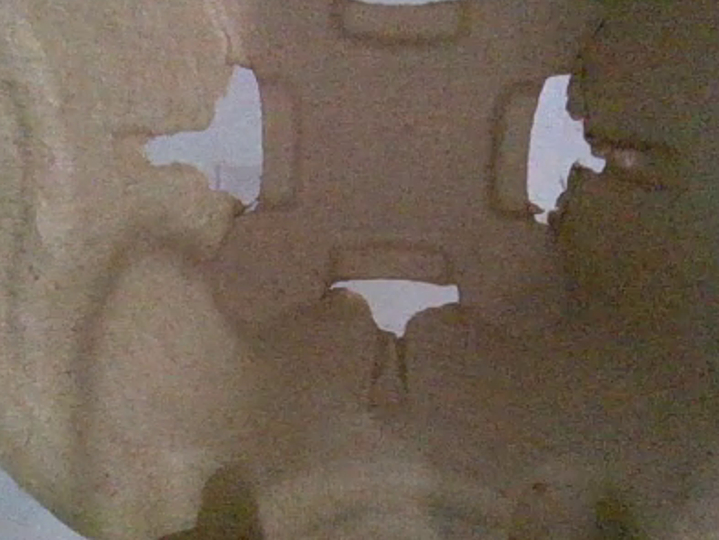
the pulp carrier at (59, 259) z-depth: 8.3 centimeters
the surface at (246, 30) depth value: 10.8 centimeters
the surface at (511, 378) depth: 10.2 centimeters
